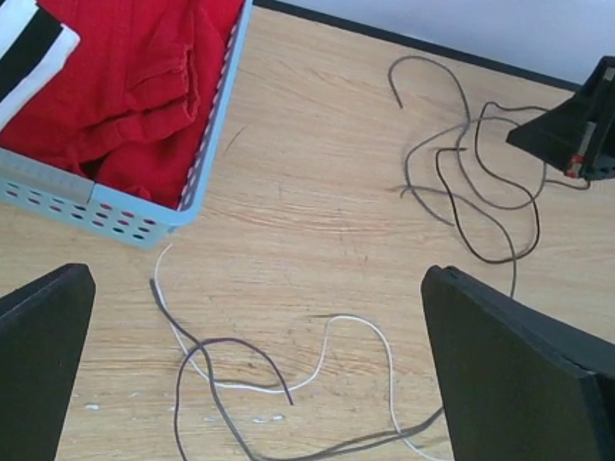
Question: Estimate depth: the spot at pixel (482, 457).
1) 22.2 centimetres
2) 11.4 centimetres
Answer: 2) 11.4 centimetres

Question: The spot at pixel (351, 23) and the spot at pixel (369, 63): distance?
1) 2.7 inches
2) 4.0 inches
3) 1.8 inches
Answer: 1) 2.7 inches

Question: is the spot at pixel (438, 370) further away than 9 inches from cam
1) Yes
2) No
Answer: 2) No

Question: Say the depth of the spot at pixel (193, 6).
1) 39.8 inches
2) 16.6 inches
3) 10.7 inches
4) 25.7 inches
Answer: 2) 16.6 inches

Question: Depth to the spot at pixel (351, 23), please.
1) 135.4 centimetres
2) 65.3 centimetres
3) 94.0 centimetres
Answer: 2) 65.3 centimetres

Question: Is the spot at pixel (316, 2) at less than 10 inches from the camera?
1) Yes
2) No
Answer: 2) No

